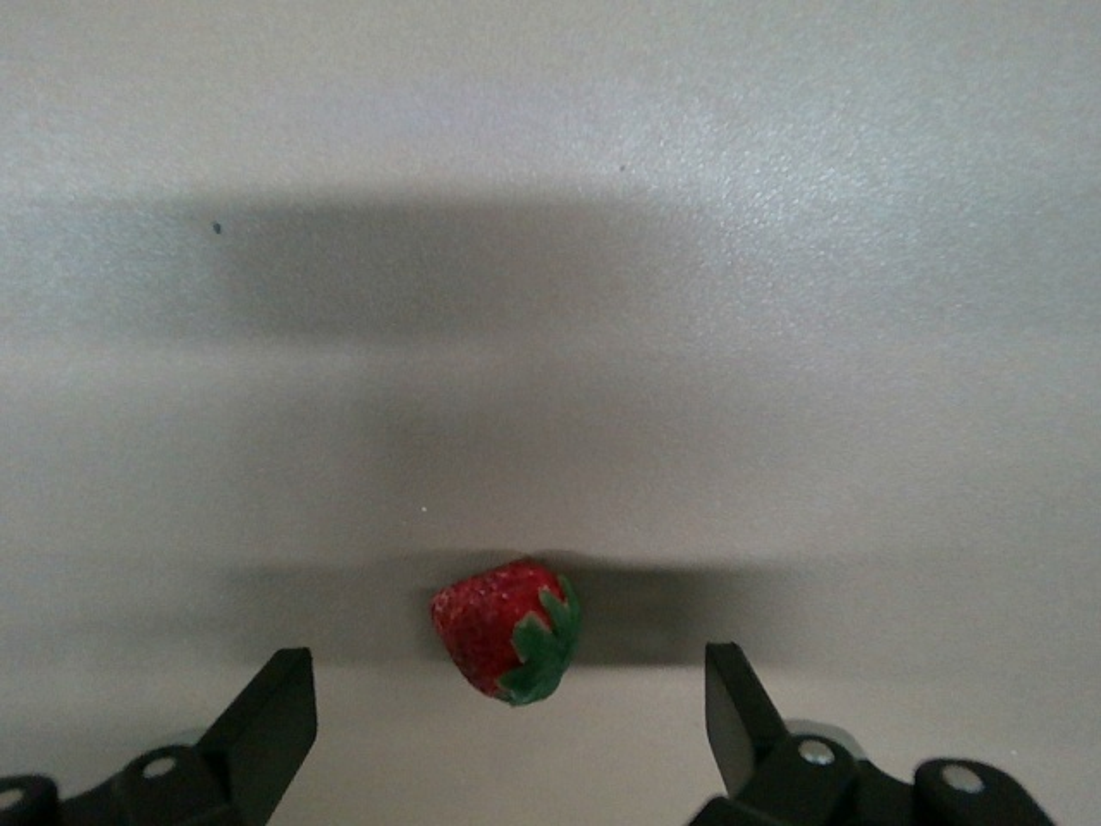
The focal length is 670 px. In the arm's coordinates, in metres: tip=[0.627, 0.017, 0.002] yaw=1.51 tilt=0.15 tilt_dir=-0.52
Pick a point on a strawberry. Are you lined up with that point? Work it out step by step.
Strawberry: pixel (506, 630)
Where the gripper would land: (511, 658)
Error right in the picture ≈ 0.001 m
Error up in the picture ≈ 0.014 m
Picture right, in the arm's axes = (cos(yaw), sin(yaw)) = (cos(1.51), sin(1.51)) = (0.061, 0.998)
Picture up, in the arm's axes = (-sin(yaw), cos(yaw)) = (-0.998, 0.061)
Move = error right × picture right + error up × picture up = 0.001 × (0.061, 0.998) + 0.014 × (-0.998, 0.061) = (-0.014, 0.002) m
Goal = tip + move = (0.627, 0.017) + (-0.014, 0.002) = (0.613, 0.019) m
Length of the move = √((-0.014)² + 0.002²) = 0.014 m
Lined up (within 0.02 m)? 0.014 < 0.02, so yes
